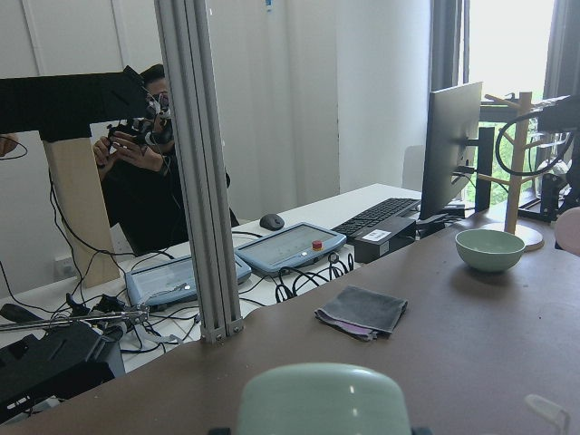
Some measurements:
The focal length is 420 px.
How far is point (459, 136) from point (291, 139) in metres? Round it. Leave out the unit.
1.7
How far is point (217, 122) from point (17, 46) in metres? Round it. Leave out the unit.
2.0
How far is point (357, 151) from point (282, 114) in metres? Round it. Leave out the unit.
0.5
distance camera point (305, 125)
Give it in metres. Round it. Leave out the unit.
2.6
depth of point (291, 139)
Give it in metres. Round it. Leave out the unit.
2.7
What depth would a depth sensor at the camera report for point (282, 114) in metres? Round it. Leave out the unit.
2.7
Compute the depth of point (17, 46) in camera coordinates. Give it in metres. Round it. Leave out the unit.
2.0
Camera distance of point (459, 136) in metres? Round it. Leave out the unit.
1.2
